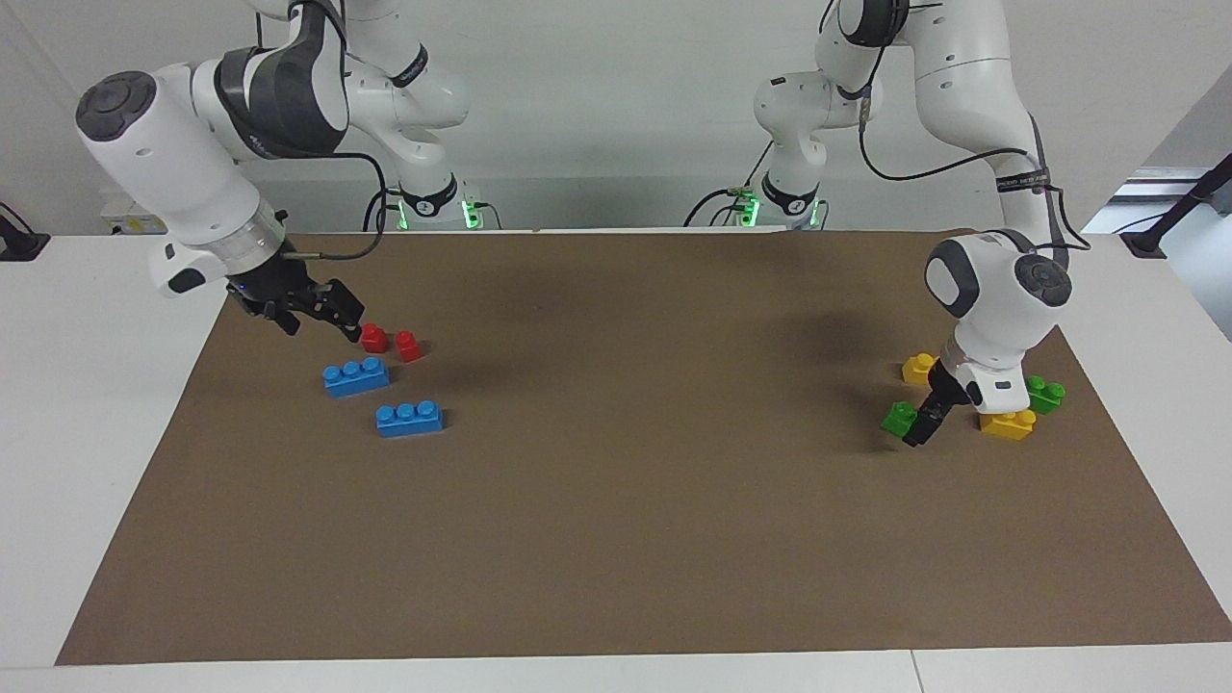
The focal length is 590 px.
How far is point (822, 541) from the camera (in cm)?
87.6
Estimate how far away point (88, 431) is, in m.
0.95
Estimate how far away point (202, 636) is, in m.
0.79
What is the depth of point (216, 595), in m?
0.82
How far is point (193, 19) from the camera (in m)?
1.45
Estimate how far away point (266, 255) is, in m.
0.60
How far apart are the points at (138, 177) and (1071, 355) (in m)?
1.38
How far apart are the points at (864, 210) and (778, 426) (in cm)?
136.6
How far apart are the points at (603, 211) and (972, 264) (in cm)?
141.3
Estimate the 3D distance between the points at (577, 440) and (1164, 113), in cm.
211.5
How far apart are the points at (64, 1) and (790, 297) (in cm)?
183.5
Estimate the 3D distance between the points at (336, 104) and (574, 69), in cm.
117.1
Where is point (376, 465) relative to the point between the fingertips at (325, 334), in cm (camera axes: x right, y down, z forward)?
-0.1, 20.3, 16.6
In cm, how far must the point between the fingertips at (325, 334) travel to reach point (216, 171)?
27.4
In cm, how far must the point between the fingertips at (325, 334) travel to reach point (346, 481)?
27.4
